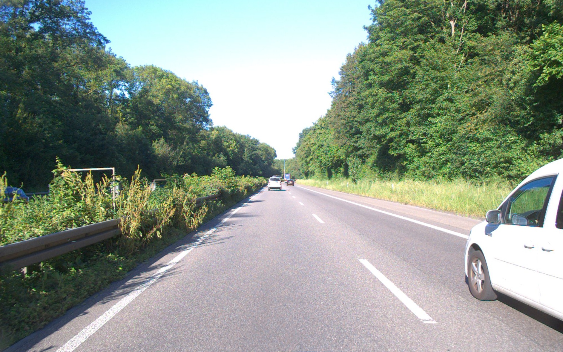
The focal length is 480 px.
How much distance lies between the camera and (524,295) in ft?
17.5

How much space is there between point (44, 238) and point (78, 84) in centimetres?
7845

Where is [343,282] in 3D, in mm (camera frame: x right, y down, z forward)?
(957, 1569, 7433)

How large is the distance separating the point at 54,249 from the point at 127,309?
57.1 inches

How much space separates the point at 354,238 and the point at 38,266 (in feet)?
29.1

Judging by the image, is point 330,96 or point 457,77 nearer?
point 457,77

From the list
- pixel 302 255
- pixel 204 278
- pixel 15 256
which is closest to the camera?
pixel 15 256

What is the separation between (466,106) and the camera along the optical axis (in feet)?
110

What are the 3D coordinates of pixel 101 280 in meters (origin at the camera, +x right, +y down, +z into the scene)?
(-2.52, 1.39, 6.81)

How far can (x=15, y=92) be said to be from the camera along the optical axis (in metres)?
42.7

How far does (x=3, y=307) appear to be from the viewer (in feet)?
16.4

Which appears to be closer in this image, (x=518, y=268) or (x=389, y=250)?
(x=518, y=268)

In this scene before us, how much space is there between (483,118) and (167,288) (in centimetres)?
2697

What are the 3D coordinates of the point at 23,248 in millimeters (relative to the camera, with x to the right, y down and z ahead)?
(-2914, 783, 5483)

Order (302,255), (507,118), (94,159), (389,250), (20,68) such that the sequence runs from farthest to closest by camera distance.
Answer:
1. (94,159)
2. (20,68)
3. (507,118)
4. (389,250)
5. (302,255)

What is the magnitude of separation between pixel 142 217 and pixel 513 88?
63.6ft

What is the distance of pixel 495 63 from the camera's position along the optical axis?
29680 mm

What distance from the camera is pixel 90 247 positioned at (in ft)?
24.6

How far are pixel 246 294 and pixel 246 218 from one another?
12.9 metres

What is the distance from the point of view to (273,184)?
212ft

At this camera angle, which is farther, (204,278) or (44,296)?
(204,278)

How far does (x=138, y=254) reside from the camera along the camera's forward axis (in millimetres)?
9200

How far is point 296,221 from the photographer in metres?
18.3
